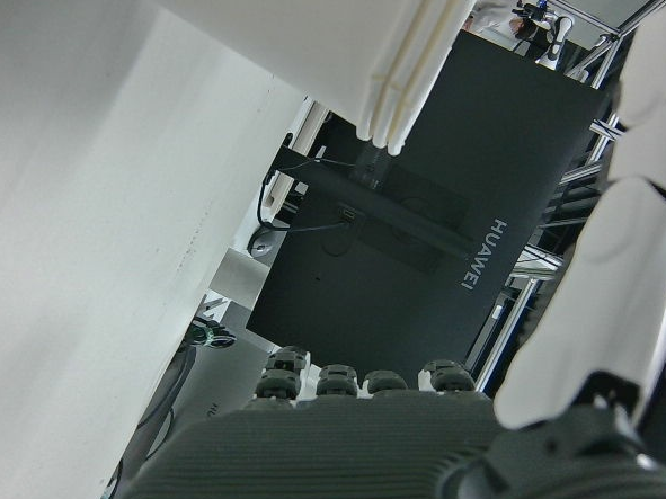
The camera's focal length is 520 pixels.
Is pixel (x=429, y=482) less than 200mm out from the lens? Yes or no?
yes

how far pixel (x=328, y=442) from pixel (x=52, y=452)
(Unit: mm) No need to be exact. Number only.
333

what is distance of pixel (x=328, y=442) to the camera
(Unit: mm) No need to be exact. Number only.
102

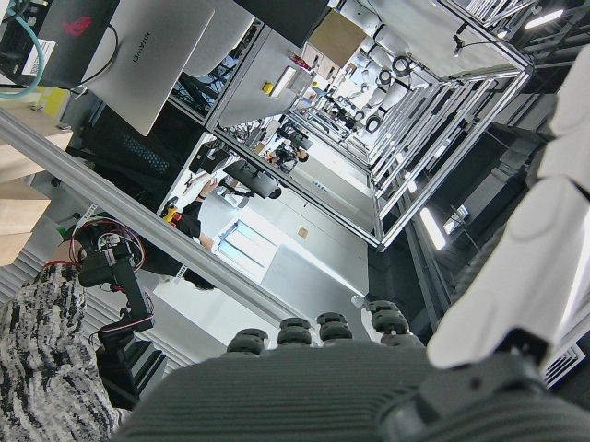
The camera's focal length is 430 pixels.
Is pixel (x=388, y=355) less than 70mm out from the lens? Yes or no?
no

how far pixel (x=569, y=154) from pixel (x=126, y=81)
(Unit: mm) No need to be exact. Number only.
996

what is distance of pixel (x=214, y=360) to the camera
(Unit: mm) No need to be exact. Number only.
138

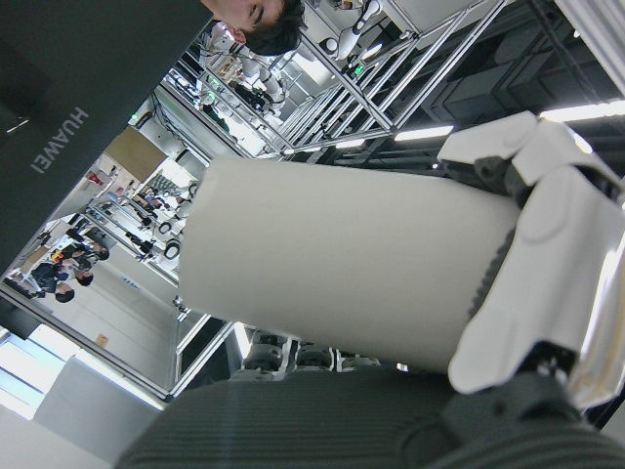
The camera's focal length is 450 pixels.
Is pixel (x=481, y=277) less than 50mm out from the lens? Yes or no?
no

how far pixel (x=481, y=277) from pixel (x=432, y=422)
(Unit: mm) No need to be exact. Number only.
38

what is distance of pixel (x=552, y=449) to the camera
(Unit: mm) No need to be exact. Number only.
75

